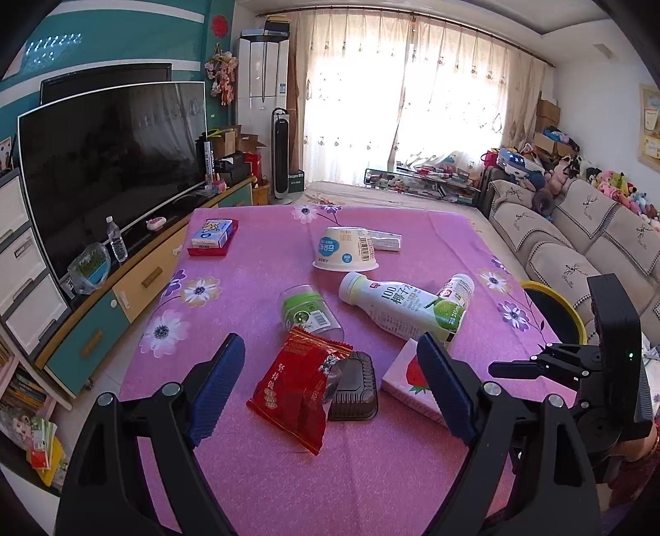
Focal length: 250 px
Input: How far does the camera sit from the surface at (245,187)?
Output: approx. 2.0 m
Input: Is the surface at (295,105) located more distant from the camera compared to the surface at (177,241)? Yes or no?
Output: yes
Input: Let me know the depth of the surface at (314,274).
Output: approx. 0.4 m
